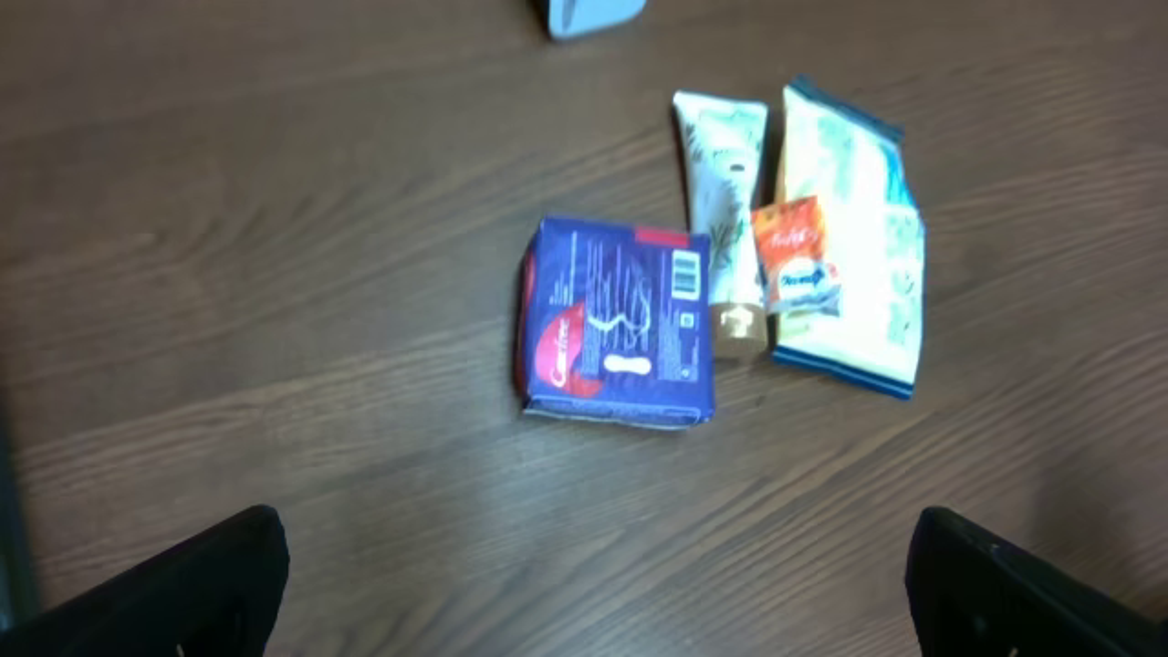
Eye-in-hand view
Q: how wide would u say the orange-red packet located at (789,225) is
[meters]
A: 0.042 meters.
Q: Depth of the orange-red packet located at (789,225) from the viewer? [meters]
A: 0.405 meters.
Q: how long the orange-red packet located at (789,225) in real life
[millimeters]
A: 76 millimeters.
